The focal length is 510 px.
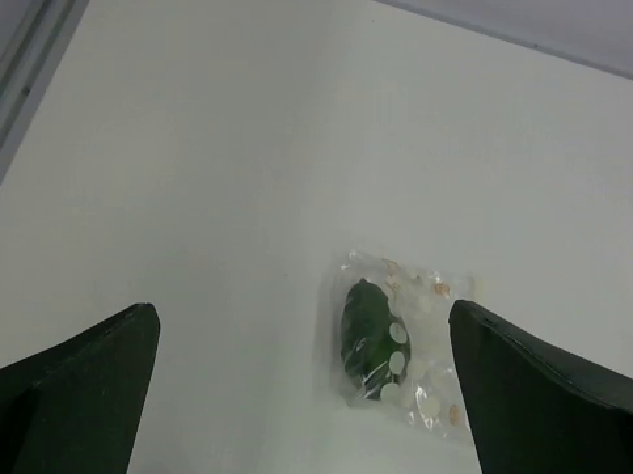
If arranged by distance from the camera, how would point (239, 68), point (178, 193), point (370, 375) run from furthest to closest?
point (239, 68), point (178, 193), point (370, 375)

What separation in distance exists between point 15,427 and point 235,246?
0.405m

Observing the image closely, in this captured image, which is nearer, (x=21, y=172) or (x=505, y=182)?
(x=21, y=172)

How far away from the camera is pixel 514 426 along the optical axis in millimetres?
105

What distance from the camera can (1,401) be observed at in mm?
76

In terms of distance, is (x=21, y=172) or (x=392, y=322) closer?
(x=392, y=322)

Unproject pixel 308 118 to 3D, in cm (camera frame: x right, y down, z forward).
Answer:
(-0.9, -12.9, 56.4)

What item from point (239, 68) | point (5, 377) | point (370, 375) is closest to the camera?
point (5, 377)

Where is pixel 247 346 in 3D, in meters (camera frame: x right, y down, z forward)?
(-0.061, 0.095, 0.443)

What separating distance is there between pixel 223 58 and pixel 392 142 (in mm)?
211

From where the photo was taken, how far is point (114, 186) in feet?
1.566

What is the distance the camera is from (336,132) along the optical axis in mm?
563

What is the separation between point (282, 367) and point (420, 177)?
25.8 centimetres

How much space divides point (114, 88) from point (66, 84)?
47 mm

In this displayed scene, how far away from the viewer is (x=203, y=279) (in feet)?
1.506

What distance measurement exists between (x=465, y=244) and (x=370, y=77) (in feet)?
0.745

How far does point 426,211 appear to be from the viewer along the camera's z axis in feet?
1.792

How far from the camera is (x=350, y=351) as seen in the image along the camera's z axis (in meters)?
0.425

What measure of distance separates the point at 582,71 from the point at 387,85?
29.4cm

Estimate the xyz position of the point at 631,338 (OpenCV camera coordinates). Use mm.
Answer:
(328, 106, 537)

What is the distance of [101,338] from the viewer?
109 mm

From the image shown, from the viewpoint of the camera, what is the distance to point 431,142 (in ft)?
1.934

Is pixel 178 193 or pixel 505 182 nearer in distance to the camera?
pixel 178 193
